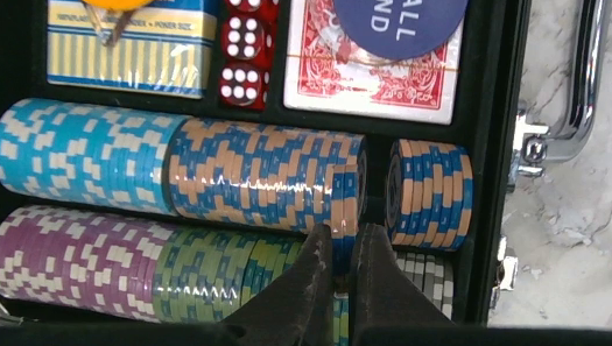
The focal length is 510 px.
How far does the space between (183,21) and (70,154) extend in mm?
64

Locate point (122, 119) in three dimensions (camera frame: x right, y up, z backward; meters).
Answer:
(-0.067, 0.020, -0.200)

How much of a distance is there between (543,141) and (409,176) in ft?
0.169

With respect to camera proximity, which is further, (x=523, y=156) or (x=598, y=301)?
(x=598, y=301)

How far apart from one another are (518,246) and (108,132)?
170 millimetres

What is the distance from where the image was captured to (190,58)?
20.2cm

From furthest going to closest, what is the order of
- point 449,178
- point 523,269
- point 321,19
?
point 523,269
point 321,19
point 449,178

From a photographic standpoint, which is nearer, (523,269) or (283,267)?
(283,267)

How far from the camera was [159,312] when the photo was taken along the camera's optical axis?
19.8cm

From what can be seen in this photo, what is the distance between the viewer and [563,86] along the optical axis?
0.195 m

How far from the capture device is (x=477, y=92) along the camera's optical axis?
6.95 inches

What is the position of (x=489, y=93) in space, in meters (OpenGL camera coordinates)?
(0.062, 0.027, -0.163)

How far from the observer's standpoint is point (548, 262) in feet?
0.674

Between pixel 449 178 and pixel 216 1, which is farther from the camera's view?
pixel 216 1

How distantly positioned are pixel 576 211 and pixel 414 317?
0.155 metres

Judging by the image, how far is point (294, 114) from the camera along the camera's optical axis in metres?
0.198

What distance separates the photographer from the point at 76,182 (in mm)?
199

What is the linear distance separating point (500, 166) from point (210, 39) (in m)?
0.122

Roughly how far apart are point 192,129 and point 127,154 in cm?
2.4

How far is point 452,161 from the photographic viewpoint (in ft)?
0.560

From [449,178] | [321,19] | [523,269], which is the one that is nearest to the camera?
[449,178]

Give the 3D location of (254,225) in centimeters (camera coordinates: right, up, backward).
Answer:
(-1.9, -2.0, -19.6)

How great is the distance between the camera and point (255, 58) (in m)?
0.199
